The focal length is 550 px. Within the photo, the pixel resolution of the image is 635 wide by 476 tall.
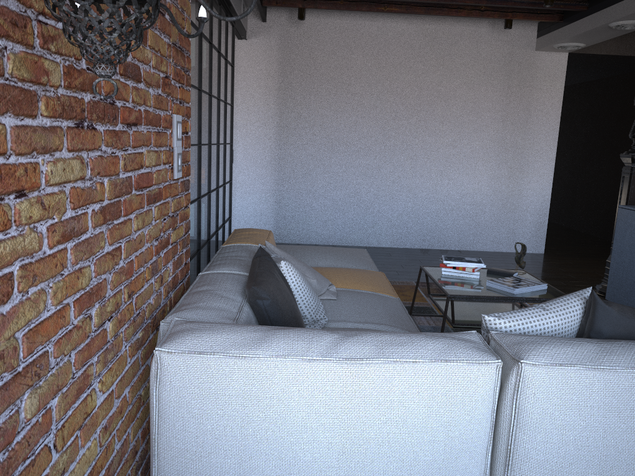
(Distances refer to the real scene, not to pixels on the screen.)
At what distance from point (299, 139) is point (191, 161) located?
312 cm

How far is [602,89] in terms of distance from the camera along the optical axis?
8488 mm

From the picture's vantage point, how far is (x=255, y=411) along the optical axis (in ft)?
5.17

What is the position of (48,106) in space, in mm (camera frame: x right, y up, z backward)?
(-548, 274, -1120)

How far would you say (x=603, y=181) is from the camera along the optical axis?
836cm

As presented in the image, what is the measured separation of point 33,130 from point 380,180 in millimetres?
5800

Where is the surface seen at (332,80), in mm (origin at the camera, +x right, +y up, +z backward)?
(178, 1896, -6459)

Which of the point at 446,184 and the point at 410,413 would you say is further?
the point at 446,184

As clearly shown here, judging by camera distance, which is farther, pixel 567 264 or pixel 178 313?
pixel 567 264

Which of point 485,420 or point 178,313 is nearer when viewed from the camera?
point 485,420

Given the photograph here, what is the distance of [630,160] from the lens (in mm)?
4769

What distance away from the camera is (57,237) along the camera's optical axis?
1.19 meters

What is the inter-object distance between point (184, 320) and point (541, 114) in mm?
6002

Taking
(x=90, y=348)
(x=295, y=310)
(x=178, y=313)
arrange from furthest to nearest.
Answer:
(x=295, y=310), (x=178, y=313), (x=90, y=348)

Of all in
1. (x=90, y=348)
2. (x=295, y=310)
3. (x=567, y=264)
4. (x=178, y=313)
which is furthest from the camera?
(x=567, y=264)

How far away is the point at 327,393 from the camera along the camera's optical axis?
5.20 feet

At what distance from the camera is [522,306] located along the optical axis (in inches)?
159

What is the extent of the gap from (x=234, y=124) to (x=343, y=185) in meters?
1.49

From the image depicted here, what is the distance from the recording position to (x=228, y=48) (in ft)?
16.7

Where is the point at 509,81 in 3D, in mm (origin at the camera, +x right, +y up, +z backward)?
(2272, 1896, -6511)

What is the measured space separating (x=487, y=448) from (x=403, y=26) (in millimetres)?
5669

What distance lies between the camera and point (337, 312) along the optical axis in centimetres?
273

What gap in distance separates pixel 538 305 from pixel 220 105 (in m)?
3.50
